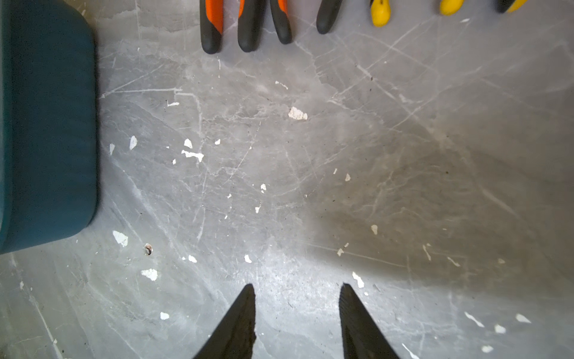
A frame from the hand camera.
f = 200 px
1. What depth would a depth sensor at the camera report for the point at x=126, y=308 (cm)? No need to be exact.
20 cm
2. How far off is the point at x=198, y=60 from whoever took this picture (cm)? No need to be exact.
18 cm
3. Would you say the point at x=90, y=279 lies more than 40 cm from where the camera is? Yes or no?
no
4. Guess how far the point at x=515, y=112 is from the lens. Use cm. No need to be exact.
12 cm
